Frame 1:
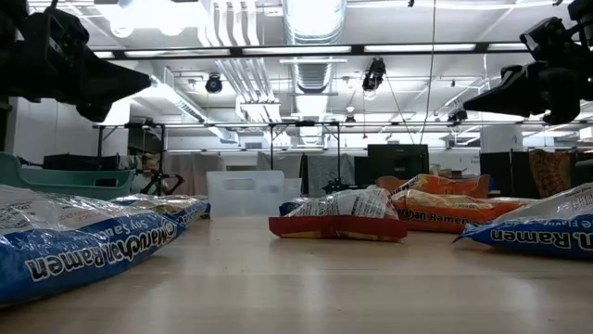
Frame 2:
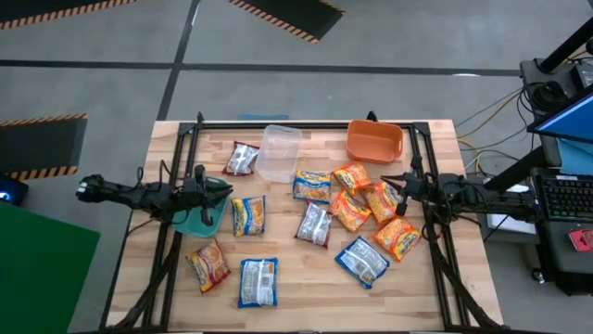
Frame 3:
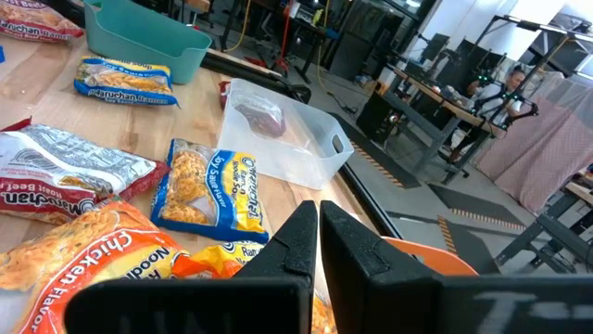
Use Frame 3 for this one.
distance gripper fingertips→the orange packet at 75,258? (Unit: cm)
17.4
